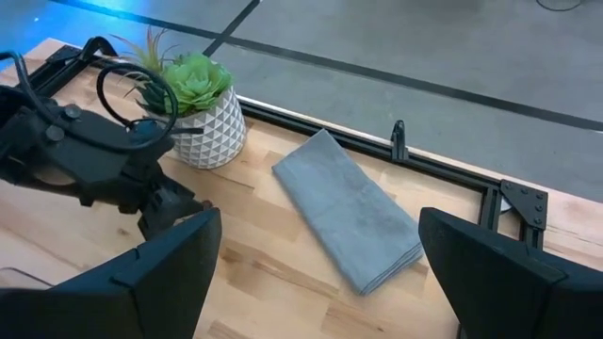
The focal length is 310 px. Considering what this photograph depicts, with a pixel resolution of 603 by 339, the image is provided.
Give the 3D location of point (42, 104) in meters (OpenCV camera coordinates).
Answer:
(-0.223, -0.056, 0.263)

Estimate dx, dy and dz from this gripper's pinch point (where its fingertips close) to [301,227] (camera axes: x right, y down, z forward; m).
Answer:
(-0.009, 0.068, 0.346)

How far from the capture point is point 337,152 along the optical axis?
49.9cm

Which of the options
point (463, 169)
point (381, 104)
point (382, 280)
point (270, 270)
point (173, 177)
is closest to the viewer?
point (382, 280)

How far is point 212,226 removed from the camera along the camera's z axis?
0.310 feet

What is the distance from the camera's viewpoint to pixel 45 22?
2.454m

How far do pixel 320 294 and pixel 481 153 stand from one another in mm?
1413

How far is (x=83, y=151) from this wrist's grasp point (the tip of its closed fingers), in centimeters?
26.7

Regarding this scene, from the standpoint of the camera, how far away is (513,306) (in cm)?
6.8

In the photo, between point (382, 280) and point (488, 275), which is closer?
point (488, 275)

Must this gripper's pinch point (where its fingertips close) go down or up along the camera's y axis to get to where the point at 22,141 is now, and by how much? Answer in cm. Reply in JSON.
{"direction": "up", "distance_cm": 4.2}

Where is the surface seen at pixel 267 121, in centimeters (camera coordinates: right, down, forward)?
(-6.2, -8.8, 56.5)

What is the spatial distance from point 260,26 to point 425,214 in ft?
7.681

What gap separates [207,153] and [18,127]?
0.791 ft

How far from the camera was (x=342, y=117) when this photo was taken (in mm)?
1661

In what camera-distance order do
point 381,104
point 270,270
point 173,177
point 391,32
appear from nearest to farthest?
1. point 270,270
2. point 173,177
3. point 381,104
4. point 391,32

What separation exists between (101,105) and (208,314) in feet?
1.597

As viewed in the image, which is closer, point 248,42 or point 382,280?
point 382,280

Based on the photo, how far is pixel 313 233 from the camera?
0.449 metres

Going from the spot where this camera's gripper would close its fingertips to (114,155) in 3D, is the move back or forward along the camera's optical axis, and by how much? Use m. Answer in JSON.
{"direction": "forward", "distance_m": 0.188}

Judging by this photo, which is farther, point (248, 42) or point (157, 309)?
point (248, 42)

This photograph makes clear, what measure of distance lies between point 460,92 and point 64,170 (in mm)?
1875

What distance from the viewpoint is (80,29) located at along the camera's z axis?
7.726ft

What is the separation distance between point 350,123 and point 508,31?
4.309 feet

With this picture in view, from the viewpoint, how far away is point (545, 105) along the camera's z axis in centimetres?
163.5

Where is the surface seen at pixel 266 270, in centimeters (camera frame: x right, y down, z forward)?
(-4.8, 14.1, 42.5)

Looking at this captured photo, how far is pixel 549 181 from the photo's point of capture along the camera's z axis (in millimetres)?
1390
